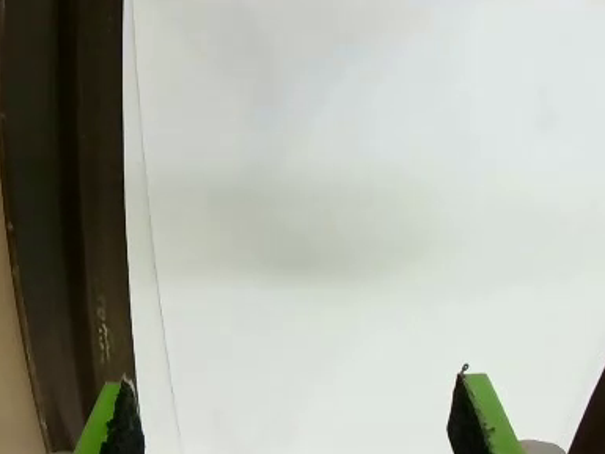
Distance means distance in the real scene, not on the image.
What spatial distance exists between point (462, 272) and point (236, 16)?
13.2cm

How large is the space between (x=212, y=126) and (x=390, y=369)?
0.425ft

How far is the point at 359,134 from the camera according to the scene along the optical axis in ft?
0.62

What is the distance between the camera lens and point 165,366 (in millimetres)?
218

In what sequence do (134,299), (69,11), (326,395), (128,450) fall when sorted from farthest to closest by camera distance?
(326,395), (134,299), (69,11), (128,450)

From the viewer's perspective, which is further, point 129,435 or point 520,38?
point 520,38

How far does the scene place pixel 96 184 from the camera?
18.2 centimetres

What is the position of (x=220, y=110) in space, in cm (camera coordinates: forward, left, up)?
(17.8, 2.6, 3.7)

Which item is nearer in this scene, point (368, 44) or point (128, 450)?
point (128, 450)

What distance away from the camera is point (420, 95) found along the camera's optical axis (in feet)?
0.61

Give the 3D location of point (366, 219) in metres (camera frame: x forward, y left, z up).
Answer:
(0.205, -0.023, 0.003)

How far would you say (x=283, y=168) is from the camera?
0.19m

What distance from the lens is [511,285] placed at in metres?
0.23

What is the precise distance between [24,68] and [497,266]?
7.47 inches

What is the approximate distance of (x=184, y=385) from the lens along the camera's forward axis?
0.22 meters

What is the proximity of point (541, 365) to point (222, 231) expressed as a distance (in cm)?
17.0

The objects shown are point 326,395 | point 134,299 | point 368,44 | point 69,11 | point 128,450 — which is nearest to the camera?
point 128,450

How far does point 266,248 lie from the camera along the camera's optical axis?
0.665ft

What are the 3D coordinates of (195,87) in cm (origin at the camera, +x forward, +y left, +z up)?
(17.4, 3.4, 4.4)

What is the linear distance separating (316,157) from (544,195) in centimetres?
9.6

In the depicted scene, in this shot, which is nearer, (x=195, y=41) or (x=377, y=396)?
(x=195, y=41)

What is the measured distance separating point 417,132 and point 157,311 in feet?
0.38

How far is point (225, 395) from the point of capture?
22.9 cm
